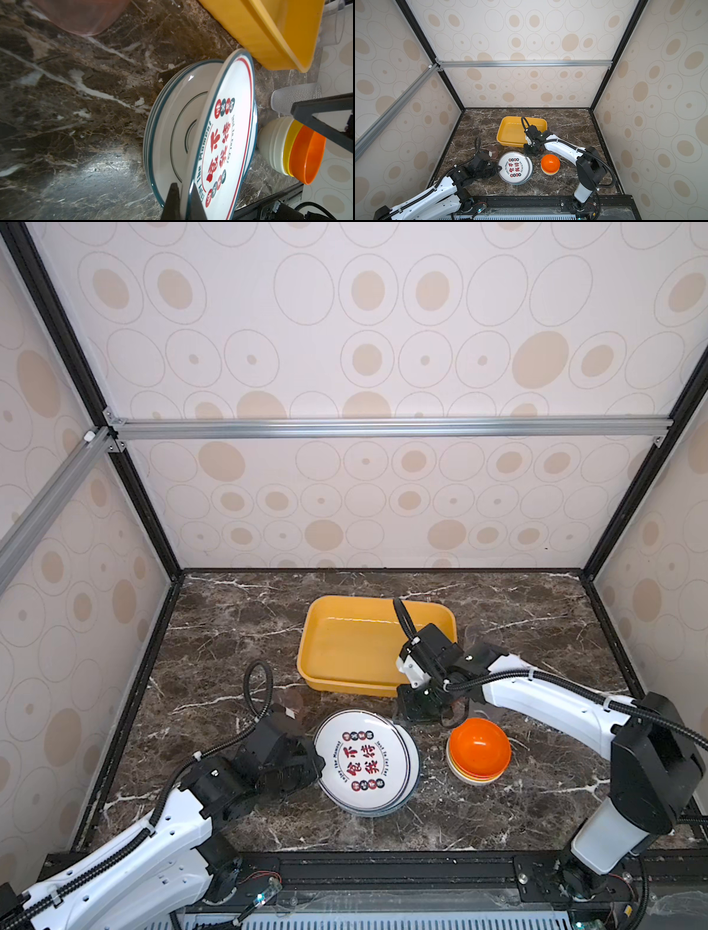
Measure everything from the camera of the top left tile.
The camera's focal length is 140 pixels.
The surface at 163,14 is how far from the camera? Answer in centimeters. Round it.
17
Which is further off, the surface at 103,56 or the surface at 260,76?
surface at 260,76
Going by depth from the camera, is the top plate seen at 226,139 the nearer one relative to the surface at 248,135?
yep
